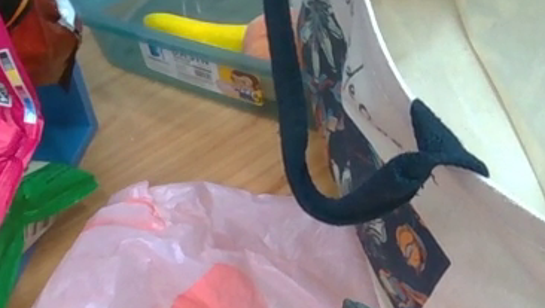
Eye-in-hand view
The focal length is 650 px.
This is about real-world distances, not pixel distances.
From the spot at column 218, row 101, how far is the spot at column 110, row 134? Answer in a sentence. The distance of the spot at column 218, row 101 from the spot at column 110, row 134 is about 0.107 m.
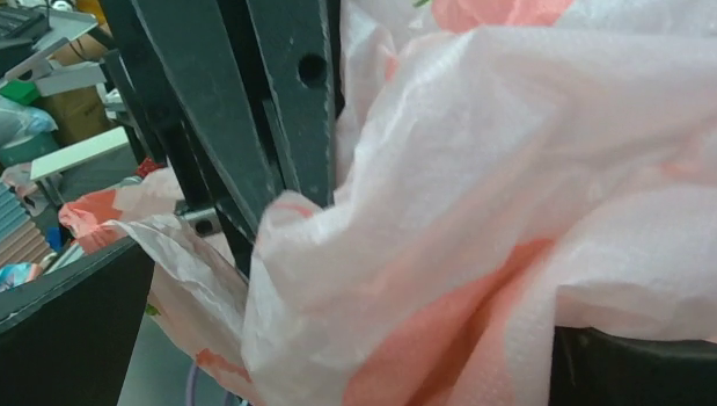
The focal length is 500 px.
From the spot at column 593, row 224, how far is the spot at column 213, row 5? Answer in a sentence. The distance of the spot at column 593, row 224 from the spot at column 213, row 5 is about 0.098 m.
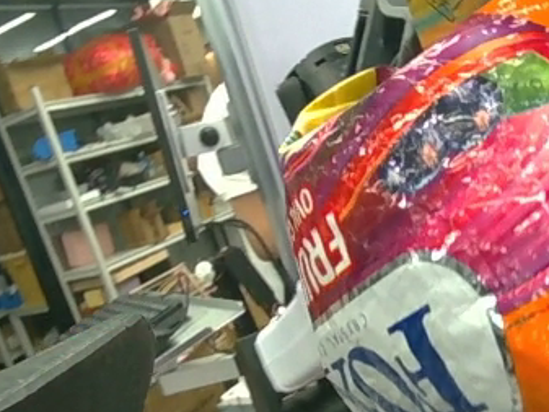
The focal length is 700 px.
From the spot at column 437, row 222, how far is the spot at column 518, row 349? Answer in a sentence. The distance of the spot at column 437, row 222 from the spot at column 518, row 349 is about 0.022 m.
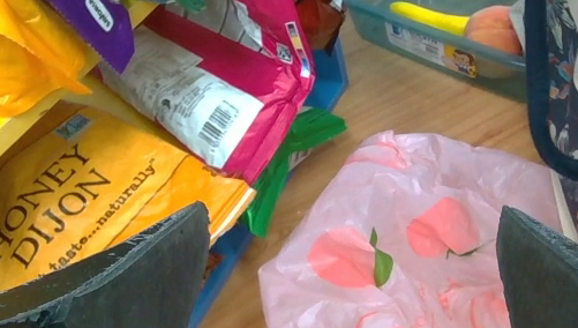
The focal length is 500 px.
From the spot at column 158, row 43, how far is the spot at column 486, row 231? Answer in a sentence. The distance of the spot at column 158, row 43 from the spot at column 486, row 231 is about 0.327 m.
